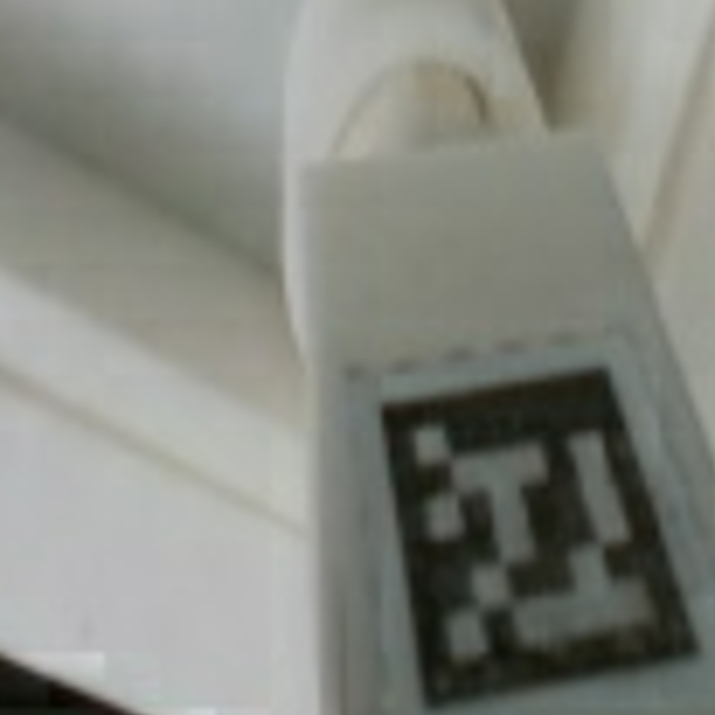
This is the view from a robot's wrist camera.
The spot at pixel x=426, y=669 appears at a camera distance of 78 millimeters.
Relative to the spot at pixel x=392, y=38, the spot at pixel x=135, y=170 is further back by 28 millimeters.
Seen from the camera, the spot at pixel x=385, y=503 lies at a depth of 87 millimeters.
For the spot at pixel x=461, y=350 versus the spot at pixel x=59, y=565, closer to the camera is the spot at pixel x=461, y=350.
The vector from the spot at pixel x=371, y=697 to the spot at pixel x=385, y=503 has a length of 12 millimeters.
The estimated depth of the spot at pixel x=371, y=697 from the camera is 77 millimeters.
